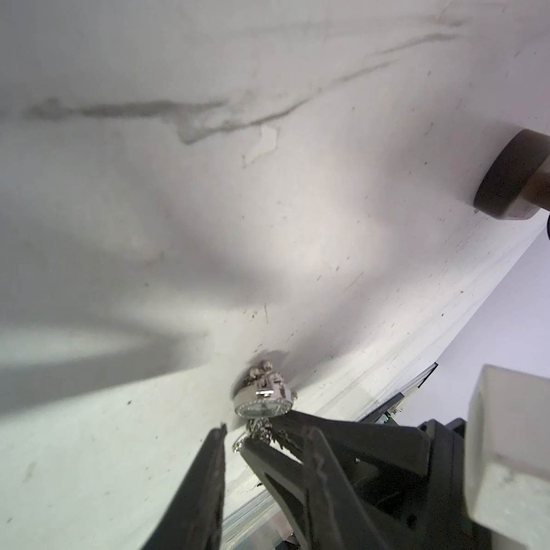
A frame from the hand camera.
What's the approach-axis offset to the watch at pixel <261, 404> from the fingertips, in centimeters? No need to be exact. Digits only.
3
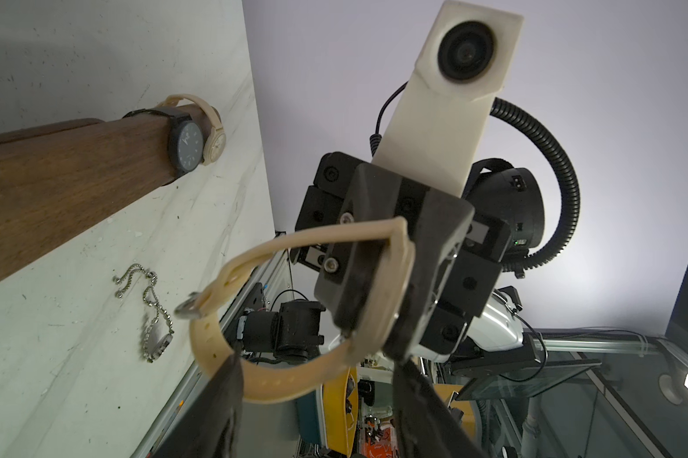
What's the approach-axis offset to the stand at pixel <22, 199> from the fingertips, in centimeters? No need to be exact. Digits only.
6
